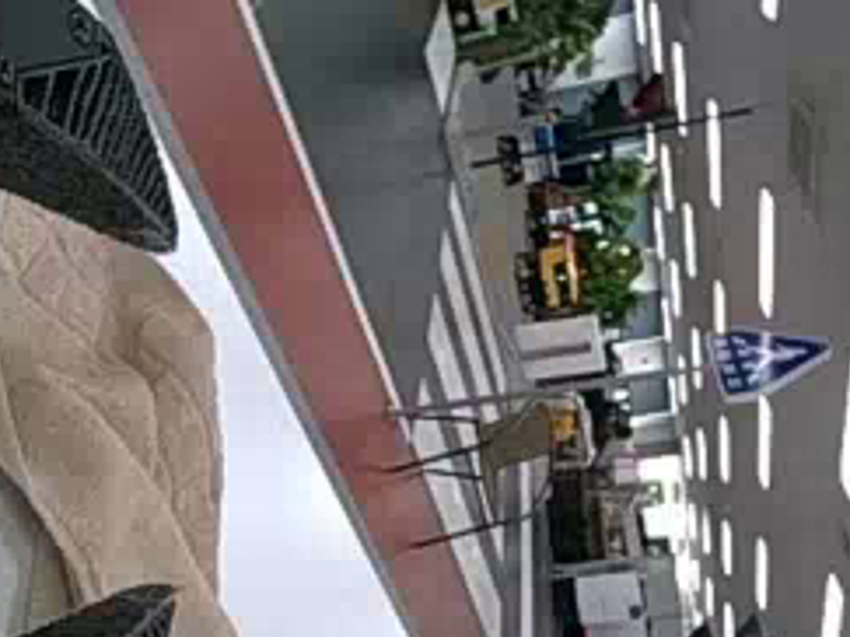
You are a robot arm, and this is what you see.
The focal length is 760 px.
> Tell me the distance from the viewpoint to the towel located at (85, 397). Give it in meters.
0.345
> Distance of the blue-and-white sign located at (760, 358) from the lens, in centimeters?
328.5
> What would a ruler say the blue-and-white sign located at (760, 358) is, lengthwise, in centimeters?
46.4
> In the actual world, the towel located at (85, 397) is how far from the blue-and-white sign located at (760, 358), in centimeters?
329.0
